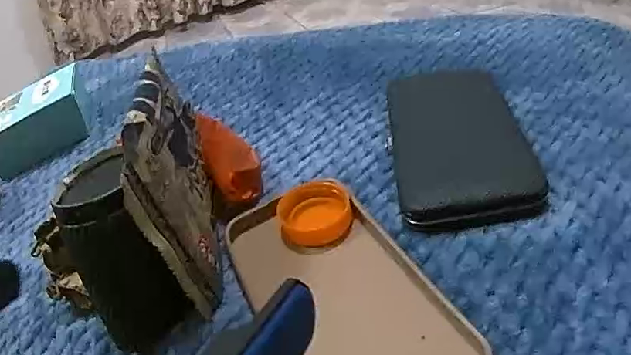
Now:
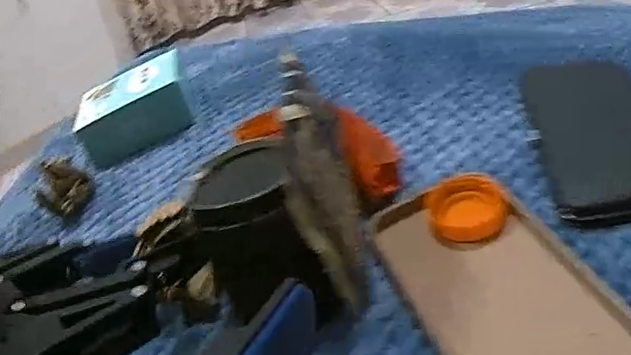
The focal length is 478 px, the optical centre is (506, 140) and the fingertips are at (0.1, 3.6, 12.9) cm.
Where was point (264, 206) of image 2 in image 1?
[111, 205]
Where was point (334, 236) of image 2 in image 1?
[174, 236]
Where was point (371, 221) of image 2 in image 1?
[227, 226]
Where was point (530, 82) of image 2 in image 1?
[394, 90]
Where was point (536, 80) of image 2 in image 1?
[399, 88]
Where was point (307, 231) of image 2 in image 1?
[148, 230]
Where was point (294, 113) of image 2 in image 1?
[136, 117]
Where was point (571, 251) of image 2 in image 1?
[409, 256]
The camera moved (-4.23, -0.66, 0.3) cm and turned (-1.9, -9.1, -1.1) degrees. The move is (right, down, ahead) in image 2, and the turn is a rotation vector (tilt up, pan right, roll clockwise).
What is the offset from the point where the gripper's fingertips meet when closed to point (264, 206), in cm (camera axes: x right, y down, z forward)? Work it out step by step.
In image 1: (111, 205)
Lens distortion: too large to triangulate
Depth: about 16.2 cm
Right of the camera: about -9.1 cm
Down from the camera: about 2.5 cm
Offset = (right, down, depth) - fingertips = (-9.1, 2.5, 16.2) - (0.1, 3.6, 12.9) = (-9.2, -1.1, 3.3) cm
Would the fingertips close on that exact spot? no
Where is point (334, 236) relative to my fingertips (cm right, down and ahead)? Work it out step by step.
In image 1: (174, 236)
Lens distortion: too large to triangulate
Depth: about 17.8 cm
Right of the camera: about -6.8 cm
Down from the camera: about 3.8 cm
Offset = (right, down, depth) - fingertips = (-6.8, 3.8, 17.8) - (0.1, 3.6, 12.9) = (-6.9, 0.2, 4.9) cm
Would the fingertips close on that exact spot? no
